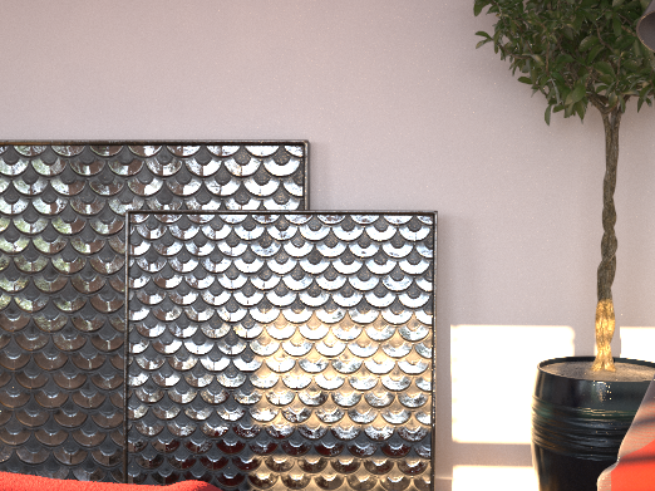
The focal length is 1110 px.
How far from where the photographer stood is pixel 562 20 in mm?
3057

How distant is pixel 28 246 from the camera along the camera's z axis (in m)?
3.76

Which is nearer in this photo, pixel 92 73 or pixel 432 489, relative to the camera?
pixel 432 489

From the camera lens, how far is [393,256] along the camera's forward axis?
142 inches

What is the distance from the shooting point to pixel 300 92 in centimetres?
376

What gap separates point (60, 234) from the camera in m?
3.76

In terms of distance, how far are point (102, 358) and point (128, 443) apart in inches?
12.4

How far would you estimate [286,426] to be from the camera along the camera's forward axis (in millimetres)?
3610

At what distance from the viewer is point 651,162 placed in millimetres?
3709

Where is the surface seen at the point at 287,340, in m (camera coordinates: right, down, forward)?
(-0.13, 0.31, 3.62)

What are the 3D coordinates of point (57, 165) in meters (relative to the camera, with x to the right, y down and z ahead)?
(-0.91, -0.27, 3.75)

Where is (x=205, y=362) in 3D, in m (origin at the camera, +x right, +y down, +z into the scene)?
(-0.40, 0.38, 3.64)

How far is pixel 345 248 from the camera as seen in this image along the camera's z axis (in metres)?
3.62

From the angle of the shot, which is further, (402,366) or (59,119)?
(59,119)

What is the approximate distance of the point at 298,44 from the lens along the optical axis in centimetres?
375

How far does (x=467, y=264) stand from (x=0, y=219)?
1593mm

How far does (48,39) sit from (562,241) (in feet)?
6.15

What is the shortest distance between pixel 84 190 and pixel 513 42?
1.51 meters

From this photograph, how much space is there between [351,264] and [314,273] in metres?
0.13

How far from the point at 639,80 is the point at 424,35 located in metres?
0.87
